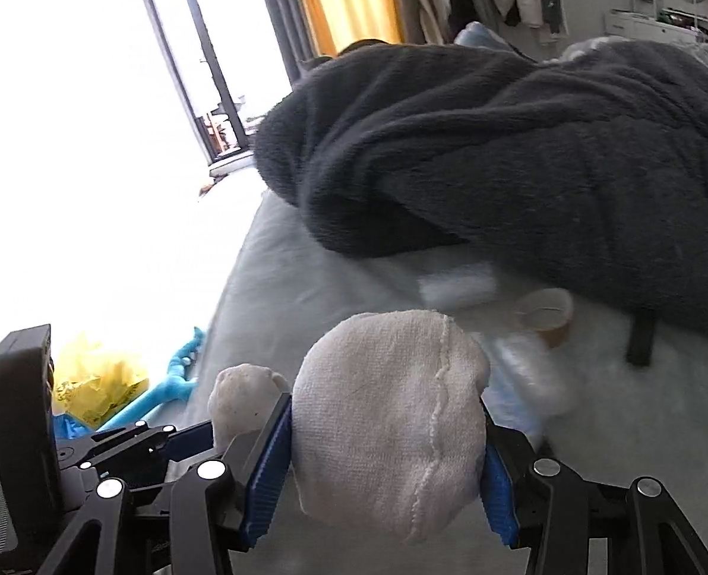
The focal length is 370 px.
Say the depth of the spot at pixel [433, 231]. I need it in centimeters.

34.7 centimeters.

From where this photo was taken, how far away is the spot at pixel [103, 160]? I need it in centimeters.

123.2 centimeters.

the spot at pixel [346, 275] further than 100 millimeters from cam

Yes.

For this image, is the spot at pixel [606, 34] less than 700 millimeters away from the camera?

No.

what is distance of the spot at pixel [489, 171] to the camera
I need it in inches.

10.1 inches.

